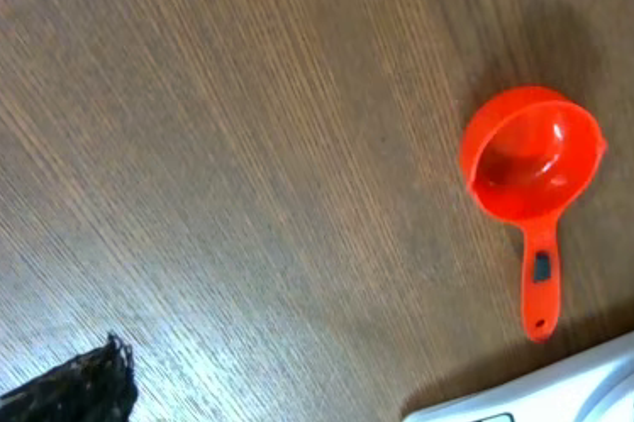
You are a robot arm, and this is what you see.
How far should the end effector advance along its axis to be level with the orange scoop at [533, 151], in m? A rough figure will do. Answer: 0.17
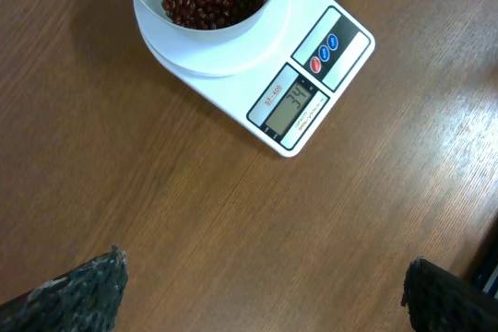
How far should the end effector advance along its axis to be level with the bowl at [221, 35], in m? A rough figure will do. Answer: 0.19
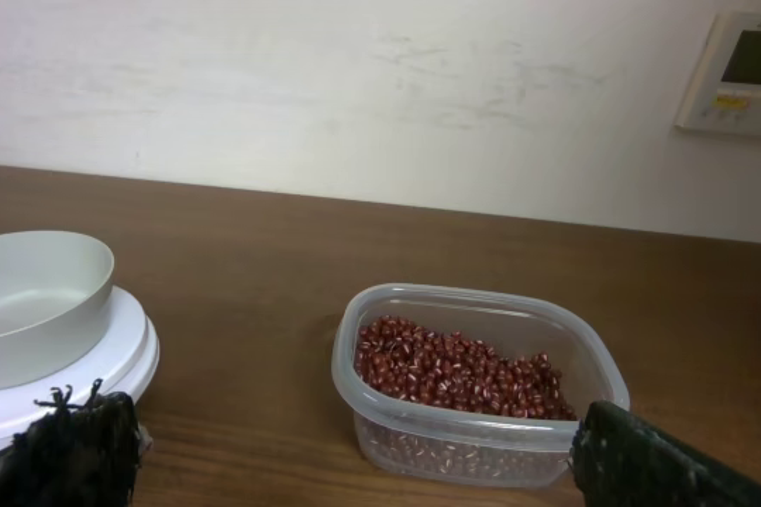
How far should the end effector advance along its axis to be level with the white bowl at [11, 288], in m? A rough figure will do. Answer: 0.20
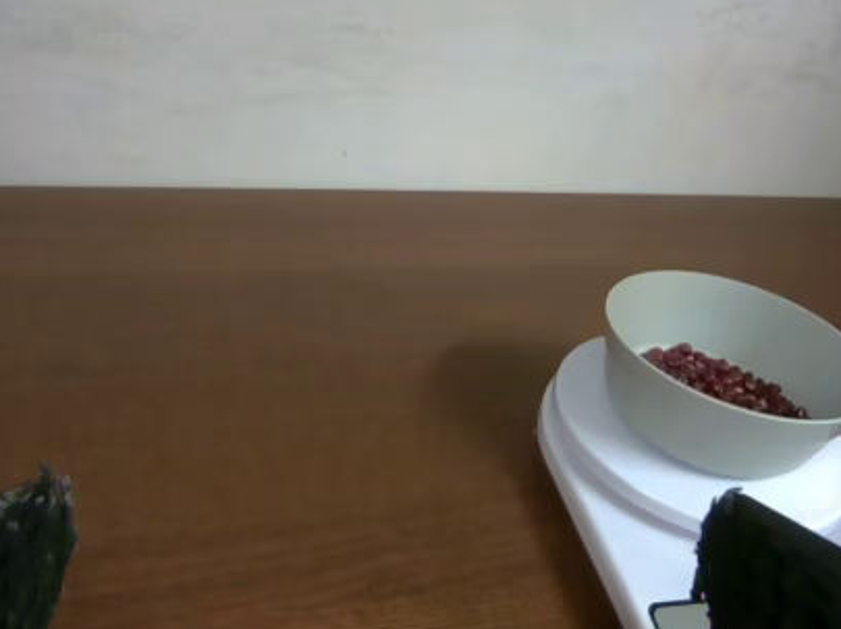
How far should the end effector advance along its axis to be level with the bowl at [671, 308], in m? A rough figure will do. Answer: 0.25
